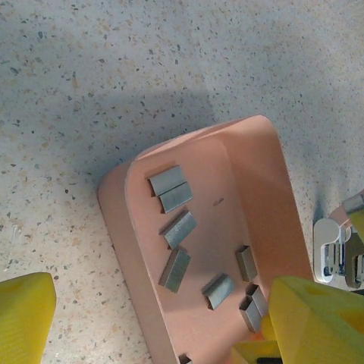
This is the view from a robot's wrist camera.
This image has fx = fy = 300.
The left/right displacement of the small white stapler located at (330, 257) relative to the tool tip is 17 cm right.
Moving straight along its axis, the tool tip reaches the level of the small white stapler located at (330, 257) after 17 cm.
